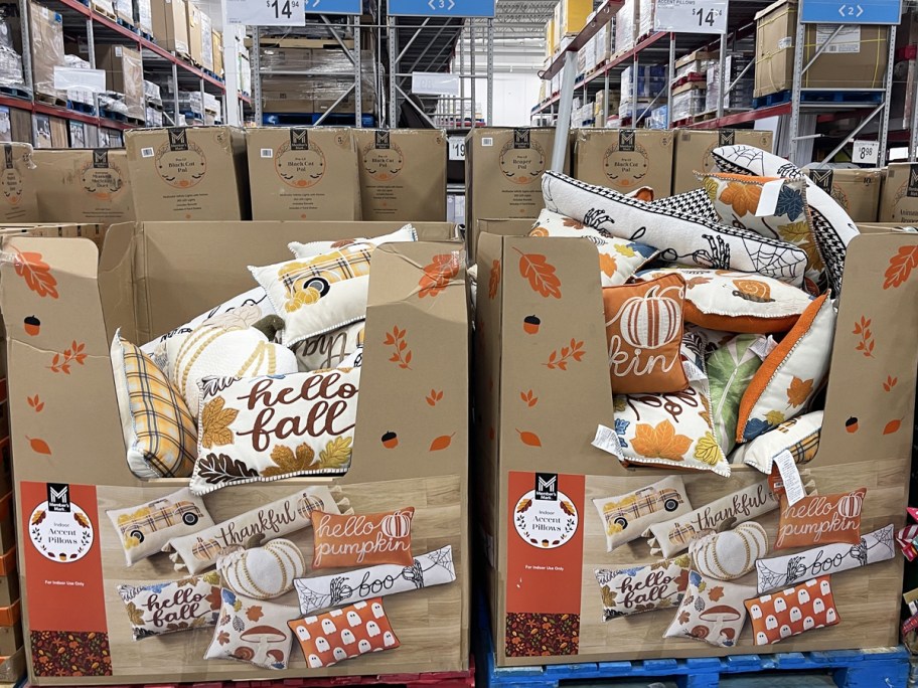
(1) Do you know how wide the cardboard carton on shelf at (x=188, y=173) is? I need it in metres.
Solution: It measures about 0.40 meters.
(2) checking depth order, the orange pumpkin pillow at (x=645, y=335) or the cardboard carton on shelf at (x=188, y=173) nearer the camera?
Solution: Pretty sure it's the orange pumpkin pillow.
